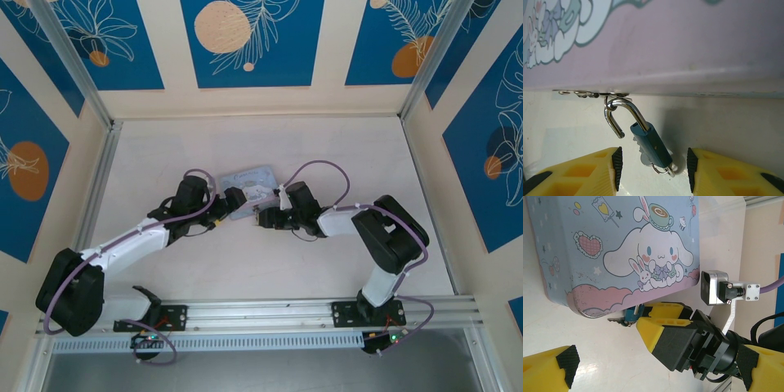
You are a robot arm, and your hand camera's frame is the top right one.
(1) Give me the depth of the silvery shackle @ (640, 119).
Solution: ~8.7 cm
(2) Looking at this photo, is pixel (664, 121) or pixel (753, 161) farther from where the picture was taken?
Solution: pixel (664, 121)
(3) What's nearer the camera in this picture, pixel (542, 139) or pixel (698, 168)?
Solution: pixel (698, 168)
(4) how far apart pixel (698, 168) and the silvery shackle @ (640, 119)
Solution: ~3.7 cm
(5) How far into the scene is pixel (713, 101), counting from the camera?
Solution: ~9.3 cm
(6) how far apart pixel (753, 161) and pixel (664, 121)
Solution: ~5.7 cm
